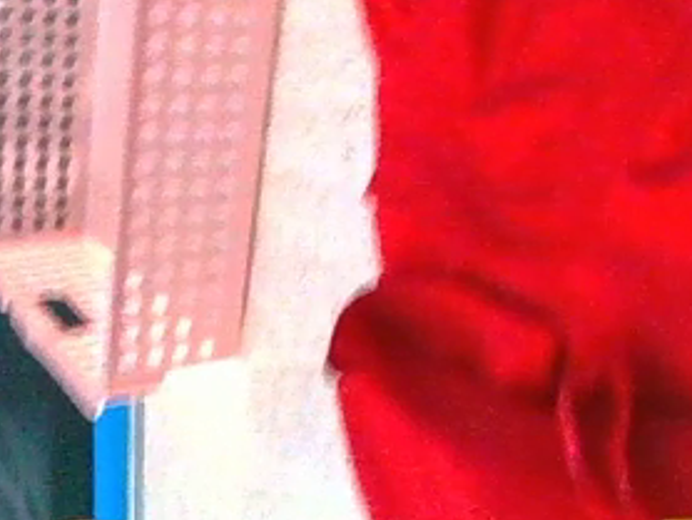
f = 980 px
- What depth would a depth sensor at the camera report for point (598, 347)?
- approximately 32.4cm
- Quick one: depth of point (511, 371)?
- approximately 34.9cm
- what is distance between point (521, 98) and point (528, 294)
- approximately 7.0cm
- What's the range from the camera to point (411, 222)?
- approximately 39.3cm
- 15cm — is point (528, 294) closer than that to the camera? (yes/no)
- no
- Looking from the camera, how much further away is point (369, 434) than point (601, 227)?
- approximately 7.7cm
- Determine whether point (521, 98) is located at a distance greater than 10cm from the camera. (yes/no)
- yes
